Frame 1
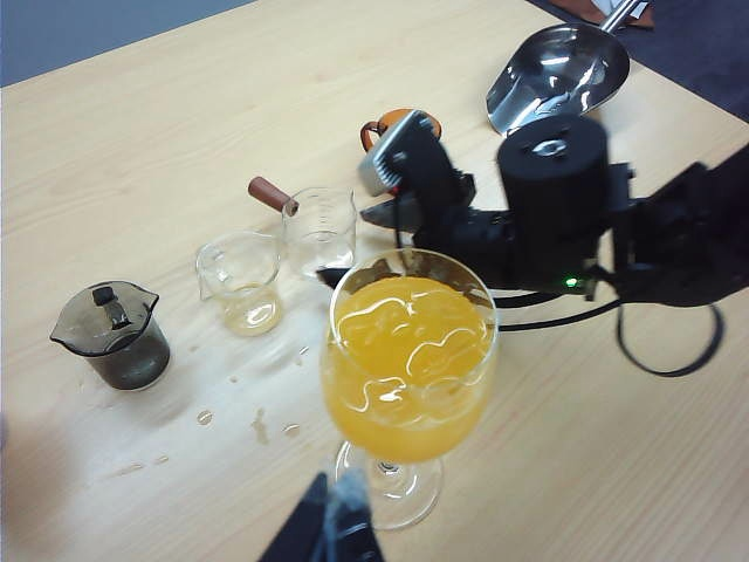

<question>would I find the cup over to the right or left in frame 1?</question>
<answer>left</answer>
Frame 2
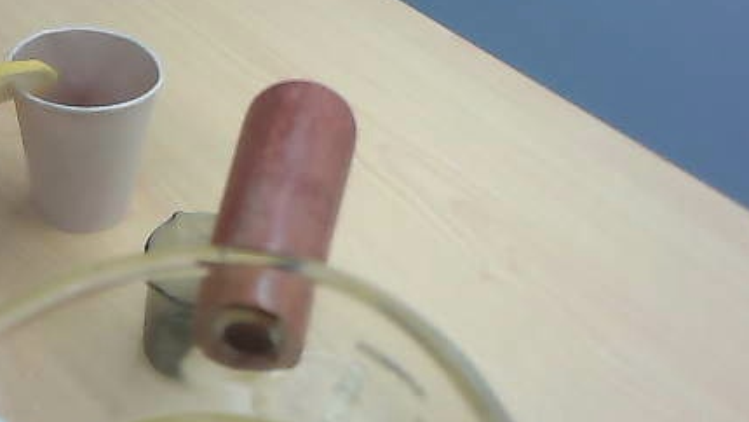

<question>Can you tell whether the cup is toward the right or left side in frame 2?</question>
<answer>left</answer>
